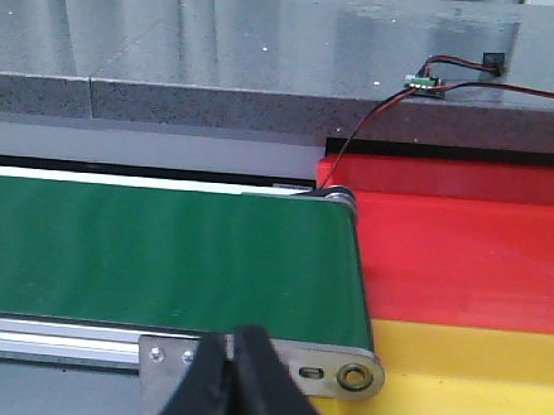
> Quick one: pixel (140, 220) or pixel (336, 346), which is farther out from the camera?
Pixel (140, 220).
> depth from camera for pixel (298, 0)
99.9 cm.
> Which lies at a shorter distance from the camera: pixel (495, 194) or pixel (72, 342)?
Pixel (72, 342).
> How far apart, point to point, are pixel (336, 346) and pixel (298, 0)?
81.2 cm.
